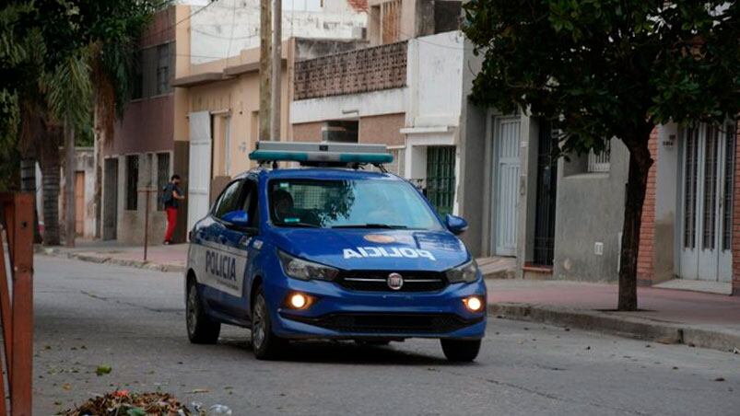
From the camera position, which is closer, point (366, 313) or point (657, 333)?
point (366, 313)

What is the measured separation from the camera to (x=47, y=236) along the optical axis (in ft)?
153

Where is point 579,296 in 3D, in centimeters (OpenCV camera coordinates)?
(290, 123, 2314)

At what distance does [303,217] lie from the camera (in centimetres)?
1449

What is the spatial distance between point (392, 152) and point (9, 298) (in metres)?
28.5

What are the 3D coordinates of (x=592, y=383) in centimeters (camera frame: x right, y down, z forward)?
(166, 131, 1250)

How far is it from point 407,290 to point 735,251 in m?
10.9

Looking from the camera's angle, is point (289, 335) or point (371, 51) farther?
point (371, 51)

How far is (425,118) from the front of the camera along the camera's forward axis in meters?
34.5

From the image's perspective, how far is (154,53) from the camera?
5319cm

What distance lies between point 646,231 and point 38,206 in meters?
39.0

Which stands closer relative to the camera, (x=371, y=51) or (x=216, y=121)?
(x=371, y=51)

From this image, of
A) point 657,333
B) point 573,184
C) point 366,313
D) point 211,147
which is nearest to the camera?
point 366,313

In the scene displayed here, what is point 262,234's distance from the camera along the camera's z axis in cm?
1426

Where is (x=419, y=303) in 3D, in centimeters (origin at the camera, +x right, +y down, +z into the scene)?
(40, 77, 1343)

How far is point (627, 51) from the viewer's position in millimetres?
18422

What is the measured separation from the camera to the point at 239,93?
46.2m

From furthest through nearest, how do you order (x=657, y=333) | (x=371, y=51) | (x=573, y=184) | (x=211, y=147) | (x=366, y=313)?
(x=211, y=147), (x=371, y=51), (x=573, y=184), (x=657, y=333), (x=366, y=313)

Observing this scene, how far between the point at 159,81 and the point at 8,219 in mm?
45200

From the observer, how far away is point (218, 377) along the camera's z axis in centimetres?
1242

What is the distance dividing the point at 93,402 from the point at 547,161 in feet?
68.1

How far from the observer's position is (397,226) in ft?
47.3

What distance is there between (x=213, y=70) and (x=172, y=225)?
16.0 ft
